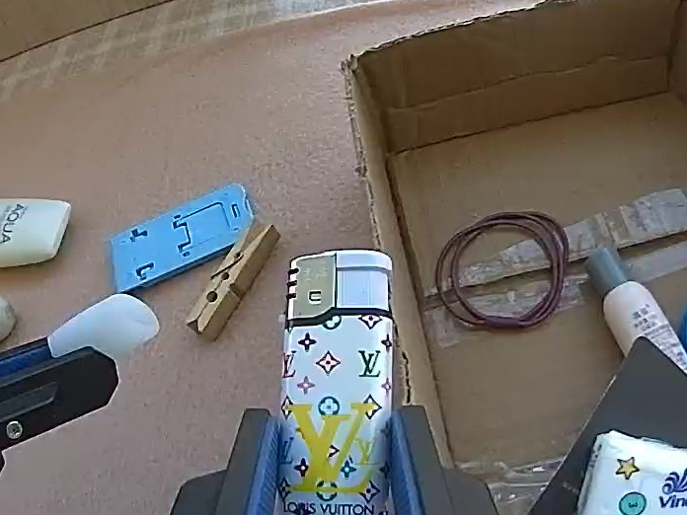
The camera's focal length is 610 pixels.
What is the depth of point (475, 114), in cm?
26.8
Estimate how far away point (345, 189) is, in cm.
28.7
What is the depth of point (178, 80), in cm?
36.5
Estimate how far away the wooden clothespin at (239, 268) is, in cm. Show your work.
Physical span ≈ 5.8 cm
Edges: (197, 332), (269, 224)
Span in pixels = √((269 - 197)² + (332 - 224)²) = 130 px
Depth = focal length · physical span / span in pixels = 610 · 5.8 / 130 = 27.2 cm
